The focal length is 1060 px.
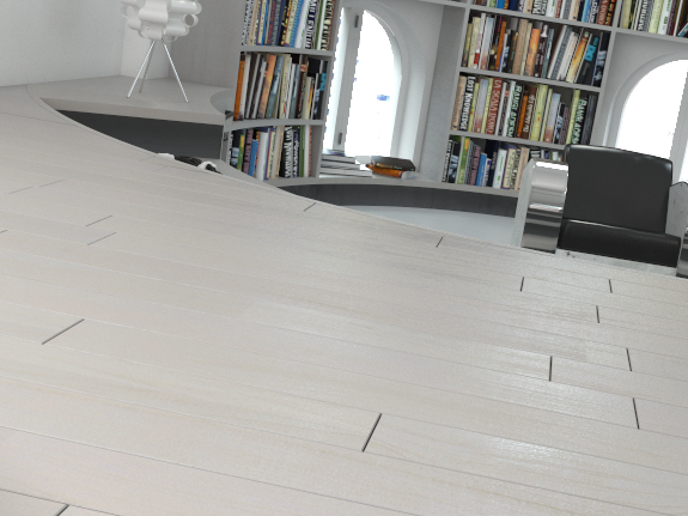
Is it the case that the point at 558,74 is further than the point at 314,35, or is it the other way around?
the point at 558,74

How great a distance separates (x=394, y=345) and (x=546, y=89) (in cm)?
525

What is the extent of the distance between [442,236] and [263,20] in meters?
3.18

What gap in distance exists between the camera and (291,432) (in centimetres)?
128

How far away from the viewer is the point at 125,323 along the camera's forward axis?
1587 millimetres

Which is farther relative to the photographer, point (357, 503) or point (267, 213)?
point (267, 213)

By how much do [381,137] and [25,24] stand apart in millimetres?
23420

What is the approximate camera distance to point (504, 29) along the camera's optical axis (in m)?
6.54

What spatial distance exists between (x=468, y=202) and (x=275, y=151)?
1.47 meters

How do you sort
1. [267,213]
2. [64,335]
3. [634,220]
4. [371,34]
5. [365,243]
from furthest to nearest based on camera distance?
[371,34] → [634,220] → [267,213] → [365,243] → [64,335]

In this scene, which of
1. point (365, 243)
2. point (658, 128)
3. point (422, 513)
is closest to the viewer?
point (422, 513)

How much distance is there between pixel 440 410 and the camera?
4.65ft

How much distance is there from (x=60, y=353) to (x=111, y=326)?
143mm

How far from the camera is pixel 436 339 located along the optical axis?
1.72 m

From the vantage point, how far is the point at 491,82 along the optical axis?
6607 millimetres

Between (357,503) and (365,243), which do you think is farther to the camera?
(365,243)

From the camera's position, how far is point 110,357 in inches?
57.0

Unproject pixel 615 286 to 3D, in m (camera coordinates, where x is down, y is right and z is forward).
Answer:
(0.06, 0.59, 2.26)

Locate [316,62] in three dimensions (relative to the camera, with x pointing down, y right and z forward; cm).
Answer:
(-111, -15, 604)

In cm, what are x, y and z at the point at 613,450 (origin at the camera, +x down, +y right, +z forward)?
(25, 35, 136)

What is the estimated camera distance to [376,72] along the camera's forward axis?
87.5 feet

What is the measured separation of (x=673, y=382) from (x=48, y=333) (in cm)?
96

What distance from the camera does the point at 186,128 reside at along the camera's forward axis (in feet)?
13.5
